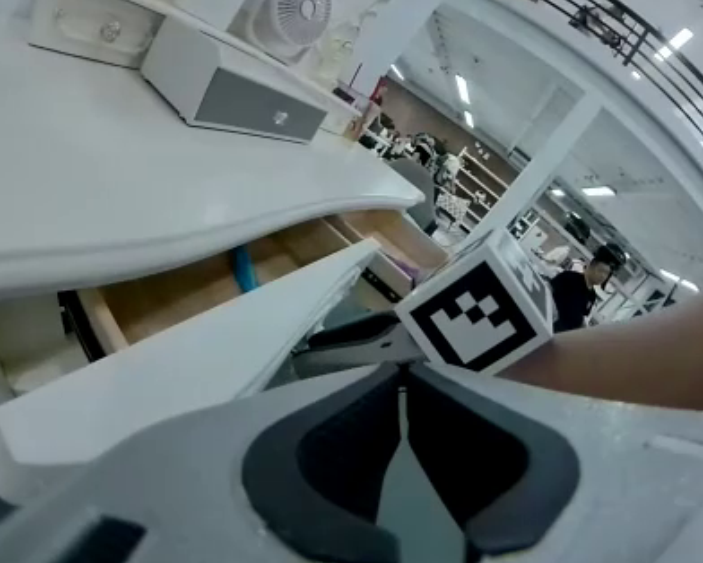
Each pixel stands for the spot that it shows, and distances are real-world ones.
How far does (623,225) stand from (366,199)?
15.939 ft

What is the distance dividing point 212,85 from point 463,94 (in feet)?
15.830

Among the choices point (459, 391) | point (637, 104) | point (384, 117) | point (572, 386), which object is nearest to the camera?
point (459, 391)

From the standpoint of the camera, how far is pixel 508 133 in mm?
3409

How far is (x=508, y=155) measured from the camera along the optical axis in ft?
11.957

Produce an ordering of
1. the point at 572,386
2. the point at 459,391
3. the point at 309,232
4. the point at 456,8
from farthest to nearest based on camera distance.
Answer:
the point at 456,8
the point at 309,232
the point at 572,386
the point at 459,391

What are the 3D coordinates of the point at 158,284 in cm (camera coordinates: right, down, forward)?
(-20.4, 0.9, 26.9)

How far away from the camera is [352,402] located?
80mm

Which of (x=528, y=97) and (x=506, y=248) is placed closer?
(x=506, y=248)

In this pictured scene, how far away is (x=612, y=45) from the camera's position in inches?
53.03

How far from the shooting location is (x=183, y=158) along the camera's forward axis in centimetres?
20.3

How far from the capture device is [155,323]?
0.798 feet

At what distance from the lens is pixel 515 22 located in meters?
1.626

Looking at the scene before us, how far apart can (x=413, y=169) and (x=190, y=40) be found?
1.371 metres

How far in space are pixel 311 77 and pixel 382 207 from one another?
17.15 inches

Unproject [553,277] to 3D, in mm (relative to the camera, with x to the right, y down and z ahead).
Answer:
(1824, 20, 2070)

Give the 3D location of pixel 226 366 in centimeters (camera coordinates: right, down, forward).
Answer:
(-7.0, 4.9, 15.2)

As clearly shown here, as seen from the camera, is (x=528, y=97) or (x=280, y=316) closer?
(x=280, y=316)

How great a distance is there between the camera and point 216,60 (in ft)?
0.659

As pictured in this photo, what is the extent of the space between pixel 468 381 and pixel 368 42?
92.1 cm

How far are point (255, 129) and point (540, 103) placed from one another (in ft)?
13.540

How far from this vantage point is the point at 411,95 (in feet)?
13.299

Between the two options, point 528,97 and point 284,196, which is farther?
point 528,97
